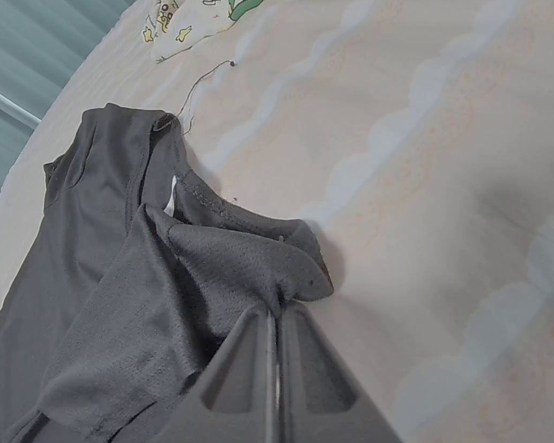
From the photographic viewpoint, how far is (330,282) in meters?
0.10

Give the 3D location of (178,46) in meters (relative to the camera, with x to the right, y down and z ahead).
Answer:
(-0.109, -0.187, 0.253)

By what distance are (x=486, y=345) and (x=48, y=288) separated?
0.34m

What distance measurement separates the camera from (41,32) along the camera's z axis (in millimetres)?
903

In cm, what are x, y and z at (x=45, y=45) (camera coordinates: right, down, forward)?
(-120.5, -83.3, 96.1)

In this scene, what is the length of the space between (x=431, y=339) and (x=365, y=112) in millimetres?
96

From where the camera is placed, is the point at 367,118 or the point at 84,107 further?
the point at 84,107

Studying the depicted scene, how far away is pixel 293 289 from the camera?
9.9cm

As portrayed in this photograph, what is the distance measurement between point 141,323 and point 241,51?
20.1 cm

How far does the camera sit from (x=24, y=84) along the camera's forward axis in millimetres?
1030

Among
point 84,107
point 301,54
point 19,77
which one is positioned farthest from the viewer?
point 19,77

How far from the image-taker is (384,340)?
90 millimetres

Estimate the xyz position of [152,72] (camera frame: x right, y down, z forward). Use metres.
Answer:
(-0.154, -0.176, 0.288)

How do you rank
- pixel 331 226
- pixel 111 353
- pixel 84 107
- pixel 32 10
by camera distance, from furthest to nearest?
pixel 32 10 > pixel 84 107 > pixel 111 353 > pixel 331 226

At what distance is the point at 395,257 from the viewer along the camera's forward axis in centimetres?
9.6

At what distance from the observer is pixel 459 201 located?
0.289 ft

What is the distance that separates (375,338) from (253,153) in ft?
0.36

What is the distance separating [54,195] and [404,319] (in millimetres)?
406

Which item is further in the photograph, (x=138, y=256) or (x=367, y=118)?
(x=138, y=256)

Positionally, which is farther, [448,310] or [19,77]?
[19,77]

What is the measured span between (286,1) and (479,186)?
21.0 cm

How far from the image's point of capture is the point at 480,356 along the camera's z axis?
0.237ft

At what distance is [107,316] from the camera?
148 mm
